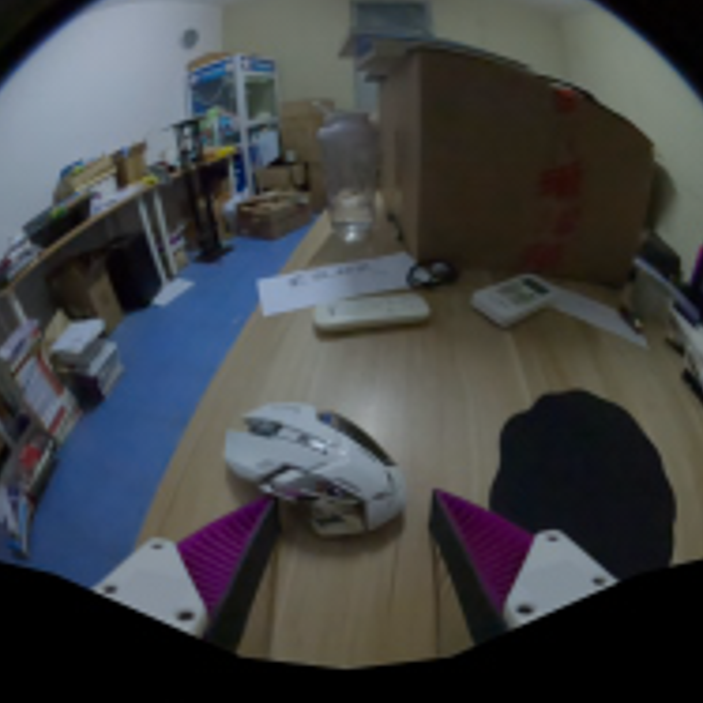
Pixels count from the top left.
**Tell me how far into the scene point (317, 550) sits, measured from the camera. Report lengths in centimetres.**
17.2 centimetres

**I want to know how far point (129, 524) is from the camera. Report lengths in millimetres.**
803 millimetres

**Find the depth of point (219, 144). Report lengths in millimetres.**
2487 millimetres

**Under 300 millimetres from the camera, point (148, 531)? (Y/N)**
Y

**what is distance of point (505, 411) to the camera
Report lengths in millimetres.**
248 millimetres

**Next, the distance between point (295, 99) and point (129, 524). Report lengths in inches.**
157.1 inches

